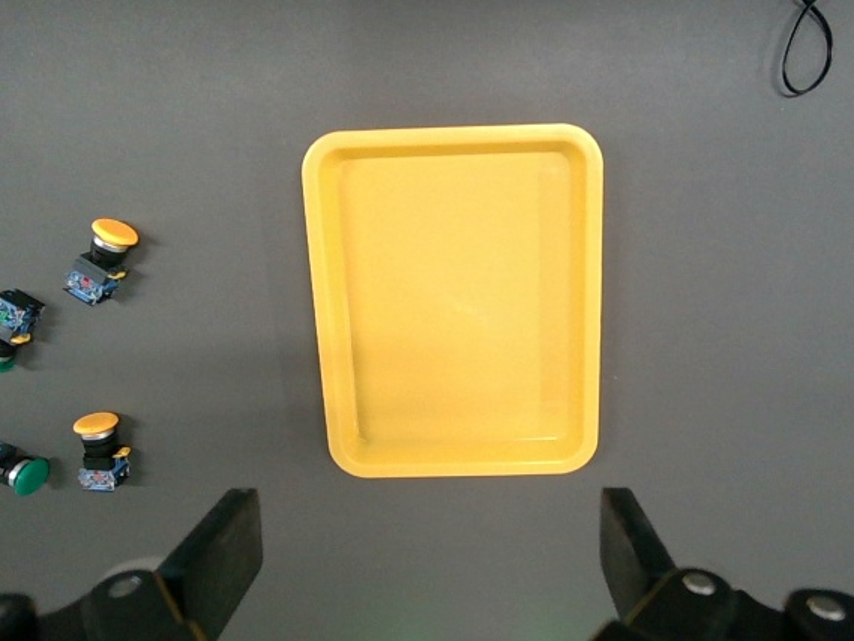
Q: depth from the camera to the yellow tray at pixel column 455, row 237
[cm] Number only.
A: 55.1
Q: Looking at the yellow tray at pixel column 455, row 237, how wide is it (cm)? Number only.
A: 26.3
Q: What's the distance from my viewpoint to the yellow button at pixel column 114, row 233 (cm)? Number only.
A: 53.7
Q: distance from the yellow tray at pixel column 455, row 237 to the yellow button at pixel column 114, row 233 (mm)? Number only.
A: 318
